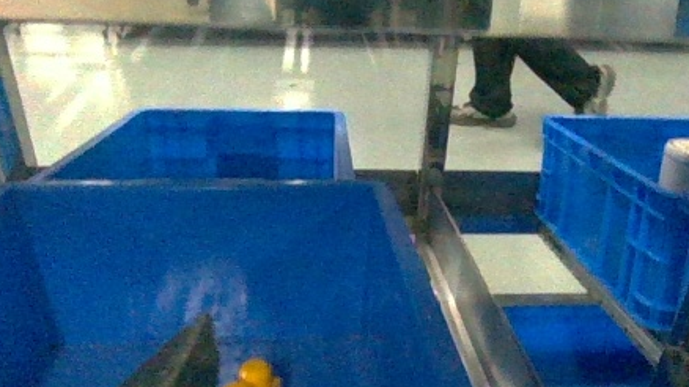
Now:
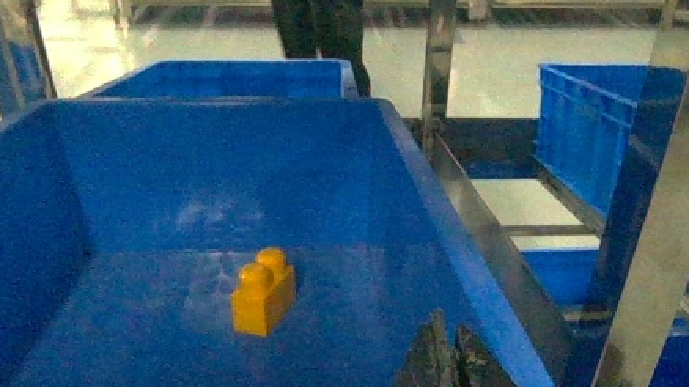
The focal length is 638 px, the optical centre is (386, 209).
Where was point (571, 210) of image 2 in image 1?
[575, 274]
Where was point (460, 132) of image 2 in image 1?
[458, 185]
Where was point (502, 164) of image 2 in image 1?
[501, 219]
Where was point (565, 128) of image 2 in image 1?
[570, 189]
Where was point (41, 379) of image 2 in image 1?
out of view
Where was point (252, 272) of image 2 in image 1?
out of view
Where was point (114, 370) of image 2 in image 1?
out of view
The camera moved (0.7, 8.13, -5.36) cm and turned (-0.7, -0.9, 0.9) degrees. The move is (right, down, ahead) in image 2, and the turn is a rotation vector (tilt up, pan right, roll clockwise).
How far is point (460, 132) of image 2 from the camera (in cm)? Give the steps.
In image 1: (458, 185)
Lens distortion: small
With the camera's turn undone = (458, 185) rotated by (0.7, 0.9, -0.9) degrees = (468, 176)
Shift in y = 176 − 132 = 44 px
Pixels from centre = 176 − 209 = -33 px
Depth = (focal length × move down − pixels from centre × move ahead) / shift = (638 × 8.13 − (-33) × (-5.36)) / 44 = (5186.94 − 176.88) / 44 = 5010.06 / 44 = 113.9 cm
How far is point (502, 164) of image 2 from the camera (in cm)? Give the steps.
In image 1: (501, 219)
Lens distortion: small
With the camera's turn undone = (501, 219) rotated by (0.7, 0.9, -0.9) degrees = (511, 209)
Shift in y = 209 − 164 = 45 px
Pixels from centre = 209 − 209 = 0 px
Depth = (focal length × move down − pixels from centre × move ahead) / shift = (638 × 8.13 − 0 × (-5.36)) / 45 = (5186.94 − 0) / 45 = 5186.94 / 45 = 115.3 cm
